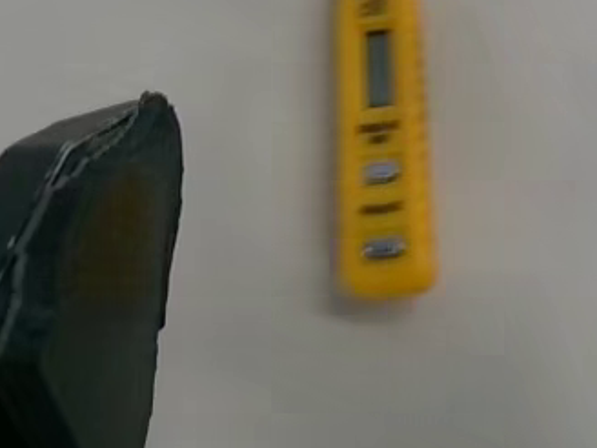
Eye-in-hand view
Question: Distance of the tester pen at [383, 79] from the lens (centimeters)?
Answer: 14 cm.

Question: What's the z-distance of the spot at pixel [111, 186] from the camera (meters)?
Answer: 0.08 m.

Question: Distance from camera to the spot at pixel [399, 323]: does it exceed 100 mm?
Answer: Yes.

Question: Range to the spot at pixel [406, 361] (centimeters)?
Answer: 12 cm.

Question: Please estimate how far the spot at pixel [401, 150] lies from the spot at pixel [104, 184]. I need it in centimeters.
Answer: 7 cm.

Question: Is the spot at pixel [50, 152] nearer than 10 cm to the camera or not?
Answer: Yes.

